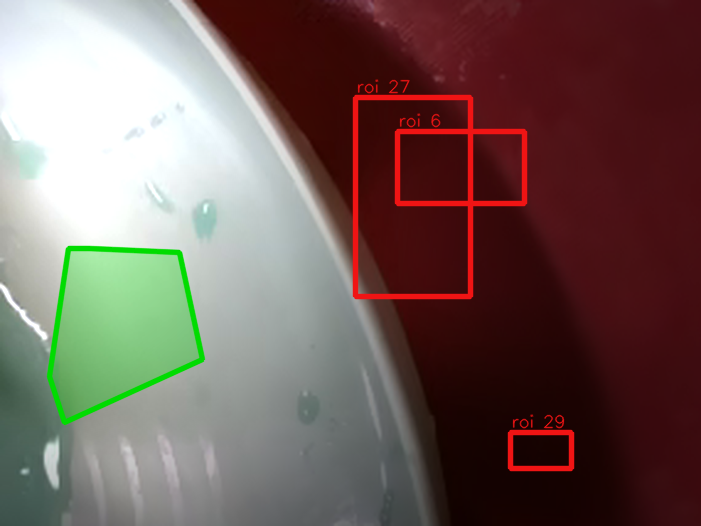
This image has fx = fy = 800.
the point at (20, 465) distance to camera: 5.1 inches
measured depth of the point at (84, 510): 4.9 inches
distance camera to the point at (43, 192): 4.6 inches
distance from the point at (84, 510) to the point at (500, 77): 3.5 inches
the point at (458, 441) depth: 3.7 inches
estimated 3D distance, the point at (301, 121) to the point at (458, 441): 1.7 inches
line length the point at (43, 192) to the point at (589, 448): 3.2 inches
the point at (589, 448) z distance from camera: 3.4 inches
